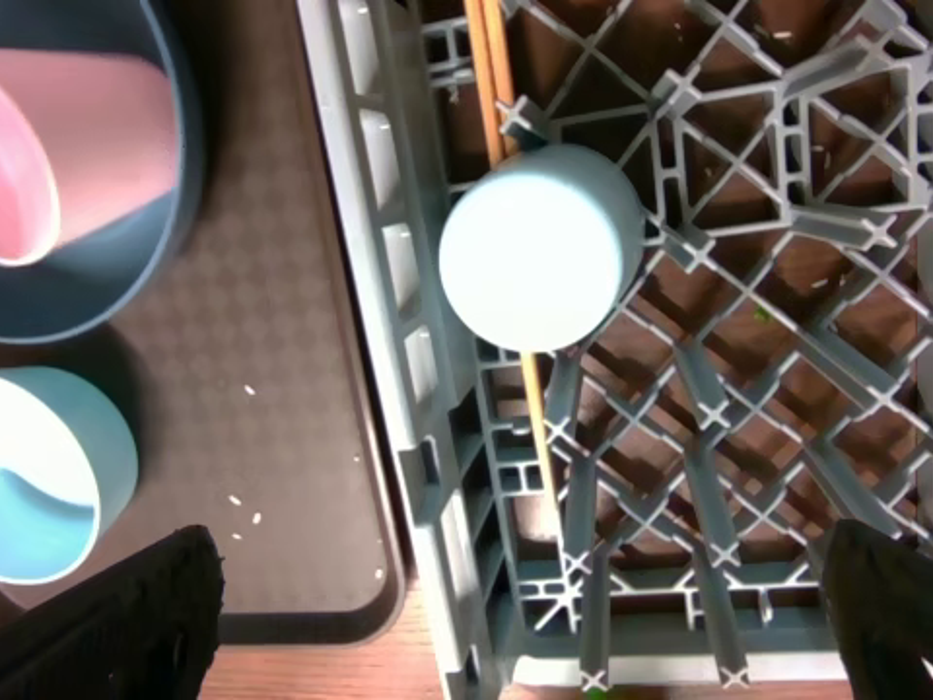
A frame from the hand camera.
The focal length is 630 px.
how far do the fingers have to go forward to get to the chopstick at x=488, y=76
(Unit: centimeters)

20.9

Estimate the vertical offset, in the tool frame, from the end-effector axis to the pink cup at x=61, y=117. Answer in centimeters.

up by 5.2

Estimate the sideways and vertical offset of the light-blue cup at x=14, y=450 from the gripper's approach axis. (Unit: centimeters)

left by 29.3 and down by 13.7

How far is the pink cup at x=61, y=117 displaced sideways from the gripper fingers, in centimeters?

left by 17.1

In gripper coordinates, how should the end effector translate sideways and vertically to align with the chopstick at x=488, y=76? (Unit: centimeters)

left by 0.9 and up by 6.5

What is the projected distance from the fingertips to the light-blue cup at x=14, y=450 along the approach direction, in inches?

9.3

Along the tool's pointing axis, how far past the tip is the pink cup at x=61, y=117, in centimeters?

18.0

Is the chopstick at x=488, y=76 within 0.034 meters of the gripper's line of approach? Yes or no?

no

